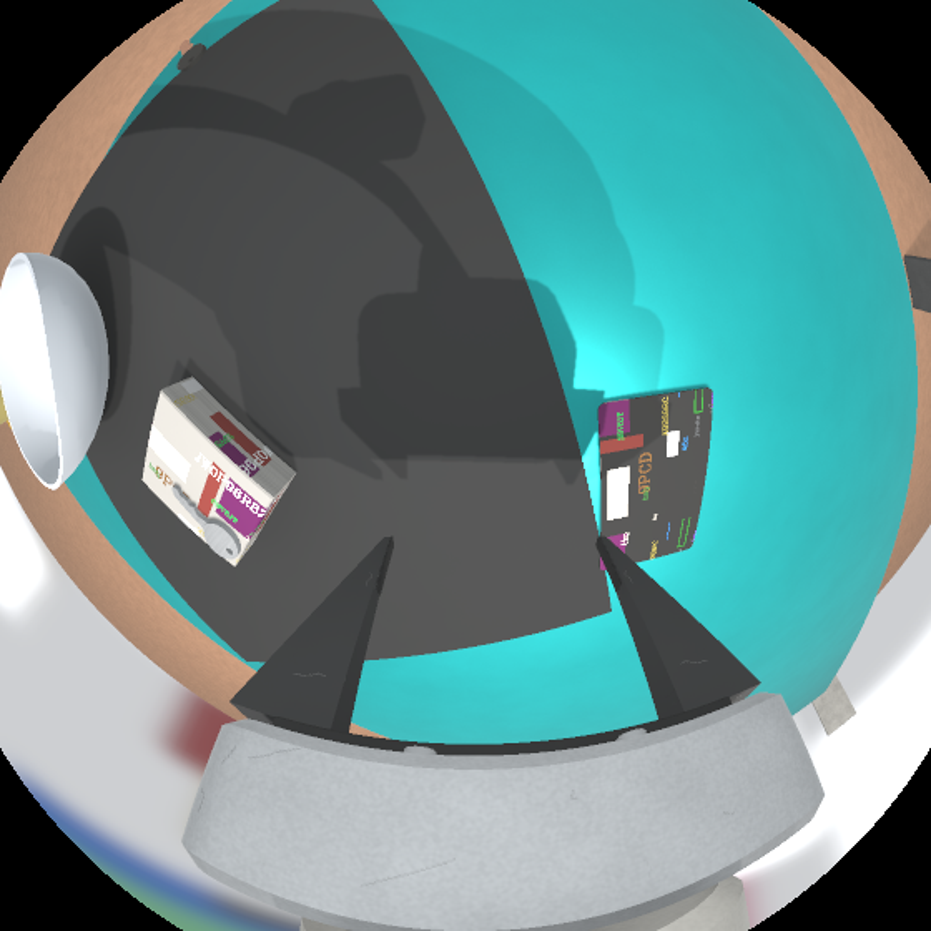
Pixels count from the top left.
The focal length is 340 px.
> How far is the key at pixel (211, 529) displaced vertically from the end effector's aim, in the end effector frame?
6 mm down in the wrist view.
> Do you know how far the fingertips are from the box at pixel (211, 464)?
That's about 116 mm.
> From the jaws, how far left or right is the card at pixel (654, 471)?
Best guess: 69 mm right.
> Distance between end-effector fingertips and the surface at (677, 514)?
That's about 93 mm.
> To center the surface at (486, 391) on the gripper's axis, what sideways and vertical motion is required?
4 mm left and 45 mm up.
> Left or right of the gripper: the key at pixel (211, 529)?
Hmm, left.
